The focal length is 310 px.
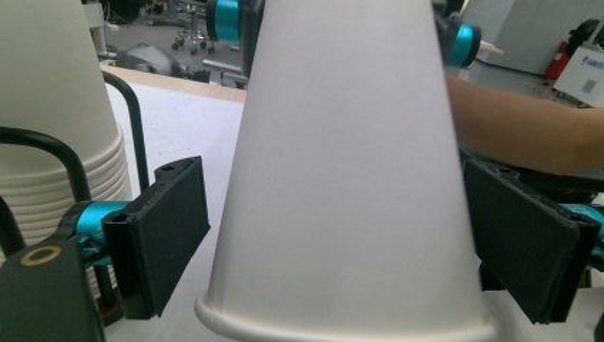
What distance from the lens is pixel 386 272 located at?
6.5 cm

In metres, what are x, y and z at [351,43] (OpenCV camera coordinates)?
(0.012, -0.033, 0.079)

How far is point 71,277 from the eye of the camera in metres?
0.055

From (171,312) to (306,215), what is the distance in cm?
18.0

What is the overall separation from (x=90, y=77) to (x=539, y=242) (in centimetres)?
17.9

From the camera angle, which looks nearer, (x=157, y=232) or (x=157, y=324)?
(x=157, y=232)

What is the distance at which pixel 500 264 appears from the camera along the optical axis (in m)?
0.077

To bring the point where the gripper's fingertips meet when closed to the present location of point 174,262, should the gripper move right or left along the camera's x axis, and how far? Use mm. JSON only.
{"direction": "left", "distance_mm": 42}

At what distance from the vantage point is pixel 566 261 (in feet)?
0.200

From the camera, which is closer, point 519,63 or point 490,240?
point 490,240

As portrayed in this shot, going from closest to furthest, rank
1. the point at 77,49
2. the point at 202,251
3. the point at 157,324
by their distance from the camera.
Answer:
the point at 77,49, the point at 157,324, the point at 202,251

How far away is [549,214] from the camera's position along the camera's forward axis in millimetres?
64

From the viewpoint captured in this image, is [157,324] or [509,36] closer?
[157,324]

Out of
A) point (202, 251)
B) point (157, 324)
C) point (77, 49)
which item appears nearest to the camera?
point (77, 49)

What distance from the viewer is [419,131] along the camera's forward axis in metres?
0.075

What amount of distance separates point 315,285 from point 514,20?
4541 millimetres

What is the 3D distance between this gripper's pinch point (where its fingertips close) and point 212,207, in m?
0.209

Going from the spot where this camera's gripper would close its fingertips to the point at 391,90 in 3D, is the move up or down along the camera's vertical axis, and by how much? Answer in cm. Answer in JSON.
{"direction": "up", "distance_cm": 2.7}

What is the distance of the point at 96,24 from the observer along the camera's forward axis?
2402 mm

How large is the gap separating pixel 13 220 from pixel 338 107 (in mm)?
121

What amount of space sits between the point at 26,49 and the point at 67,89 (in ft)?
0.064

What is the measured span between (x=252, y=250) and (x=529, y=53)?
186.92 inches

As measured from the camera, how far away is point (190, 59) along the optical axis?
8.648 ft

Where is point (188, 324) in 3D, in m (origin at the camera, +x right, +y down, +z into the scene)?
(-0.074, 0.099, 0.199)

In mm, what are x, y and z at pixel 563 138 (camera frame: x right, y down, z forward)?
(267, -33, 313)

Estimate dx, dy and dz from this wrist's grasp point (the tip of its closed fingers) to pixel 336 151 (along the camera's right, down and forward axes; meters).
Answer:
(-0.001, -0.012, -0.041)

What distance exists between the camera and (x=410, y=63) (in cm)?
7.9
